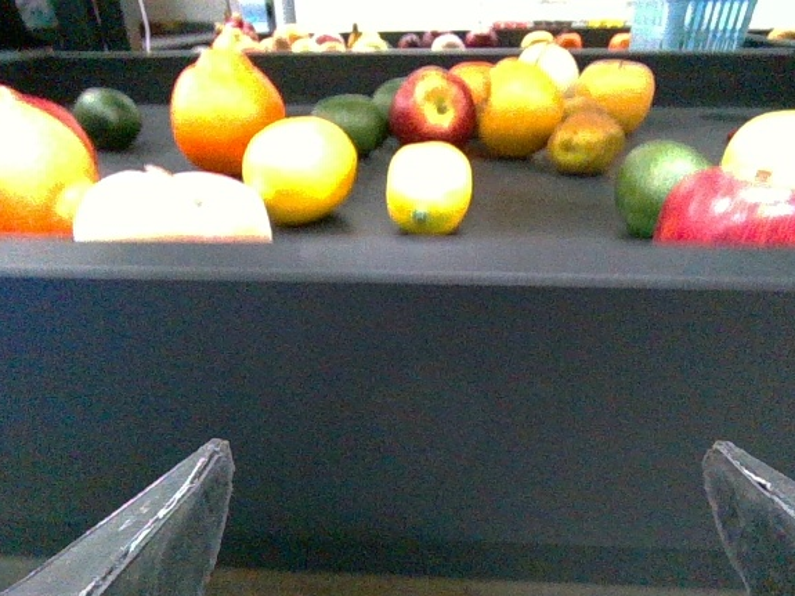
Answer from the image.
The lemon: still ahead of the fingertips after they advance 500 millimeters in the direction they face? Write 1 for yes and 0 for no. 0
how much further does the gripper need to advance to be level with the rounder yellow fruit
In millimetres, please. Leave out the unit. 289
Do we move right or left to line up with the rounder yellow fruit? left
